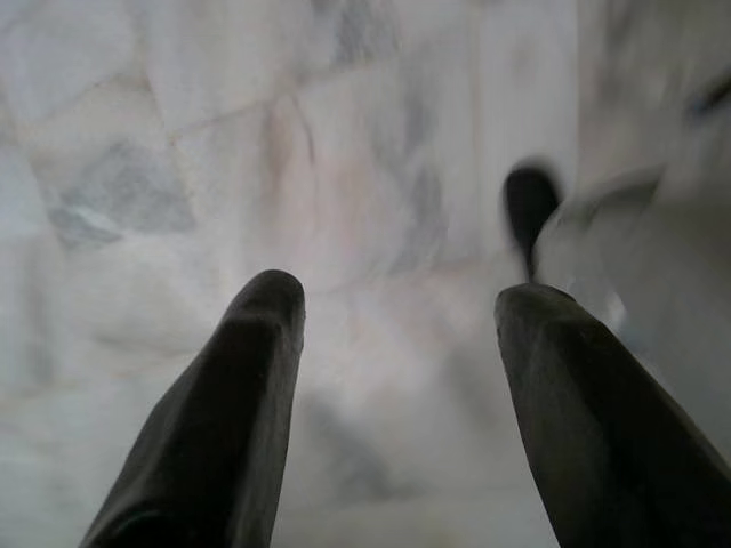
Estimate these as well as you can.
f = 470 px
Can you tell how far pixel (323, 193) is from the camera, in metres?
0.656 m

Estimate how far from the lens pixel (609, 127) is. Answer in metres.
0.569 m

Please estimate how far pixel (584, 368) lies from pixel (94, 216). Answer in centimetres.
83.3 cm

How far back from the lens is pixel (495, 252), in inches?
24.5 in

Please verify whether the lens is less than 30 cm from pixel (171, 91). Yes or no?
no

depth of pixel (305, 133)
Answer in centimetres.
64.5 cm

